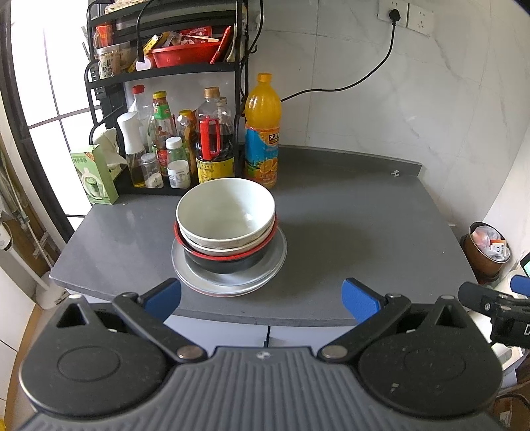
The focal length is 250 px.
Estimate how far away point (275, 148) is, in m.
0.558
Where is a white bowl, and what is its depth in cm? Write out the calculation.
Position in the image: (223, 213)
Edge pixels: (178, 222), (274, 204)
Size in the image = sqrt((274 - 178)**2 + (222 - 204)**2) = 98 px
Actual size ~ 15.8 cm
Distance from the camera = focal length * actual size / size in the image = 250 * 15.8 / 98 = 40.3 cm
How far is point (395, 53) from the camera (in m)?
0.493
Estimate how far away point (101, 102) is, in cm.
62.2
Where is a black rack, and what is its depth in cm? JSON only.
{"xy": [181, 18], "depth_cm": 41.8}
